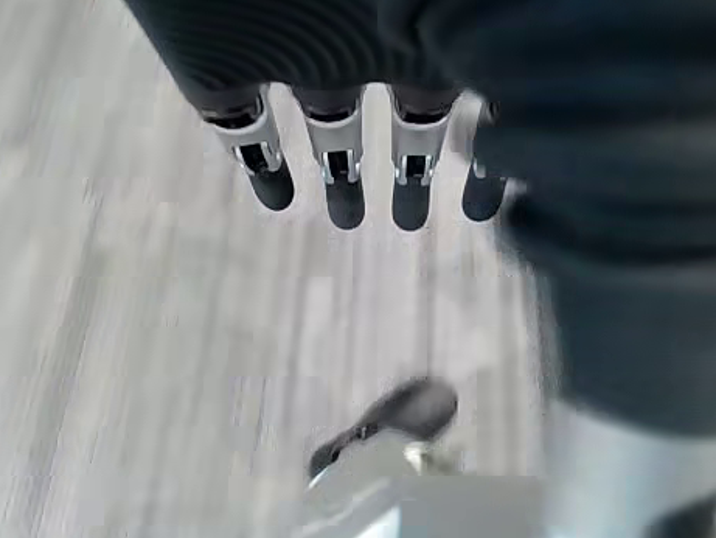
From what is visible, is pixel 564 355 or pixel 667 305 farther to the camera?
pixel 564 355

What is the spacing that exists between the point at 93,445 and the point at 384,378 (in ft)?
1.030

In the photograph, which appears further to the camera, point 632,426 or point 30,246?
point 30,246

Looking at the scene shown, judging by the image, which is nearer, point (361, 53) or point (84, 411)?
point (361, 53)

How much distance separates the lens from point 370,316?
0.585 meters

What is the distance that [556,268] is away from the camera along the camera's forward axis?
69mm

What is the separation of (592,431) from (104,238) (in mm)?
609

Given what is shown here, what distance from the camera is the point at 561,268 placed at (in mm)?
68

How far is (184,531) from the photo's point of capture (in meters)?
0.503

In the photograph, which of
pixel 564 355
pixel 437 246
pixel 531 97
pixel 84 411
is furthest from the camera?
pixel 437 246

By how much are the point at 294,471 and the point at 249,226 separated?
0.962 feet

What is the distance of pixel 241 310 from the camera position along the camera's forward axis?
580mm

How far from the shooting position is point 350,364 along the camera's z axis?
0.565 m

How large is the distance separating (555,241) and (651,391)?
3.7 centimetres

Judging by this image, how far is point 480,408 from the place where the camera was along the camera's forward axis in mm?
556

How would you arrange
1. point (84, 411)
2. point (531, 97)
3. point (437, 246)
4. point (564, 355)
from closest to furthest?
point (531, 97) → point (564, 355) → point (84, 411) → point (437, 246)

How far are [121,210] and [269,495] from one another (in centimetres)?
37.7

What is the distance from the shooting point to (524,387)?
566 millimetres

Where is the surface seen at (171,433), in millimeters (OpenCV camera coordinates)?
(-198, 176, 534)

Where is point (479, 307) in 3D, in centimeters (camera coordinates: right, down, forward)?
(15.2, 4.8, 59.7)

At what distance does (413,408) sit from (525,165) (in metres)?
0.500

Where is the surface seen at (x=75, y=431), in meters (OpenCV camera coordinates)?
(-0.296, 0.171, 0.531)

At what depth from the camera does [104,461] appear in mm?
523
